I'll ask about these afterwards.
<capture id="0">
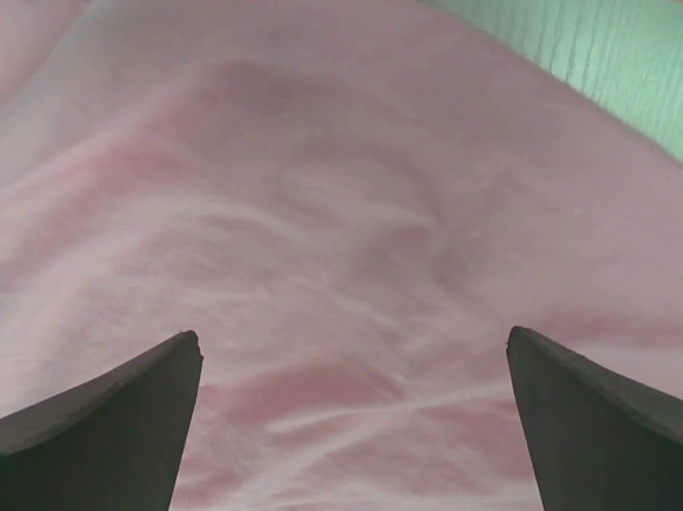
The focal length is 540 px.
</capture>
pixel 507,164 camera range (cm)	19.6
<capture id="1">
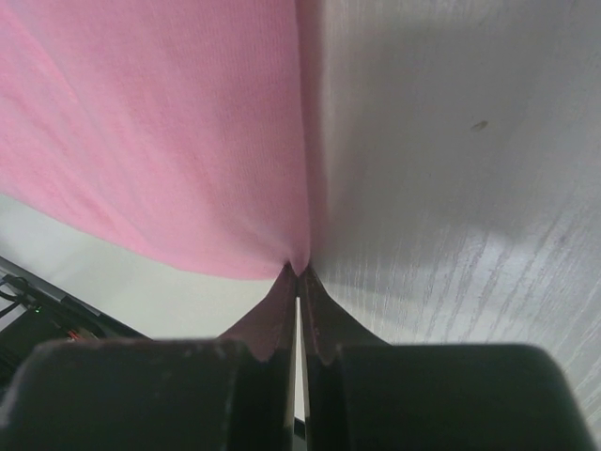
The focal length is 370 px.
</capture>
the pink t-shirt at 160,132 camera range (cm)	13.2
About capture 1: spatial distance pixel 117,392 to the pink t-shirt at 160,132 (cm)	11.9
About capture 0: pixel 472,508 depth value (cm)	27.9
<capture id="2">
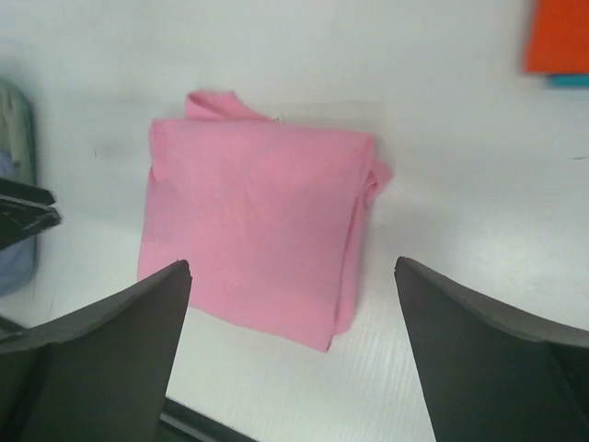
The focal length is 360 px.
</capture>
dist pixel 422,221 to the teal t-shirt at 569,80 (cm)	15.9
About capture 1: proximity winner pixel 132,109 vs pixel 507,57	pixel 507,57
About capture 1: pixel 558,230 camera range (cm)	8.9
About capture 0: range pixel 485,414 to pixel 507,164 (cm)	12.1
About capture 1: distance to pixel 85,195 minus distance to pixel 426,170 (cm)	9.8
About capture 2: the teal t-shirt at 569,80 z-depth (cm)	28.5
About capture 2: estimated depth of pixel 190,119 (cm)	41.9
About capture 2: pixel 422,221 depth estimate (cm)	33.3
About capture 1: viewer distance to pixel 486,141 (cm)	8.4
